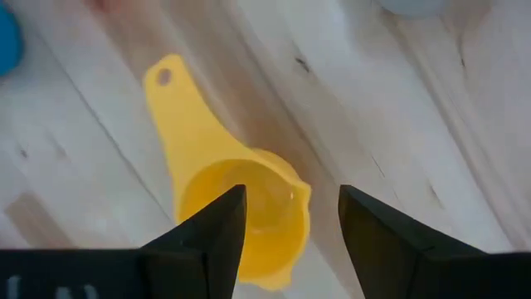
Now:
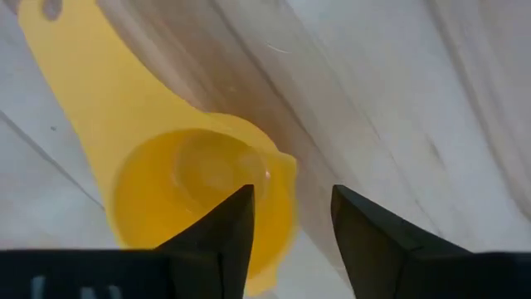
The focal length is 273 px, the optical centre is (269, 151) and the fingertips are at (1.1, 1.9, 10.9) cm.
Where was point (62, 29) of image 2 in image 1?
[169, 92]
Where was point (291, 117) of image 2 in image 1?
[313, 155]
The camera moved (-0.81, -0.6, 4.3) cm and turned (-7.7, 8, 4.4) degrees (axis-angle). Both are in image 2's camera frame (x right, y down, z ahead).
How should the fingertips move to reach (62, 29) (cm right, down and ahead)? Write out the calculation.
Same point in image 1: (169, 92)
Lens distortion: small
With the camera's turn undone = (169, 92) rotated by (7.7, -8, -4.4) degrees = (112, 57)
Shift in x = 112 - 62 = 50 px
Pixels from centre = 112 - 269 = -157 px
Depth = (focal length * move right - pixels from centre * move ahead) / shift = (273 * (-0.81) - (-157) * 4.3) / 50 = (-221.13 - (-675.1)) / 50 = 453.97 / 50 = 9.1 cm
Right of the camera = (x - centre x) * depth / focal length = (62 - 269) * 9.1 / 273 = -6.9 cm
Down from the camera = (y - centre y) * depth / focal length = (29 - 151) * 9.1 / 273 = -4.1 cm
Offset = (right, down, depth) - fingertips = (-6.9, -4.1, 9.1) - (1.1, 1.9, 10.9) = (-8.0, -6.0, -1.8) cm
If I closed now, would that point be between the fingertips? no
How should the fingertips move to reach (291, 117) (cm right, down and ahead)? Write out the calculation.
Same point in image 1: (313, 155)
Lens distortion: small
With the camera's turn undone = (313, 155) rotated by (7.7, -8, -4.4) degrees = (273, 116)
Shift in x = 273 - 291 = -18 px
Pixels from centre = 273 - 269 = 4 px
Depth = (focal length * move right - pixels from centre * move ahead) / shift = (273 * (-0.81) - 4 * 4.3) / (-18) = (-221.13 - 17.2) / (-18) = -238.33 / (-18) = 13.2 cm
Right of the camera = (x - centre x) * depth / focal length = (291 - 269) * 13.2 / 273 = 1.1 cm
Down from the camera = (y - centre y) * depth / focal length = (117 - 151) * 13.2 / 273 = -1.6 cm
Offset = (right, down, depth) - fingertips = (1.1, -1.6, 13.2) - (1.1, 1.9, 10.9) = (0.0, -3.5, 2.3) cm
If I closed now, would that point be between the fingertips? no
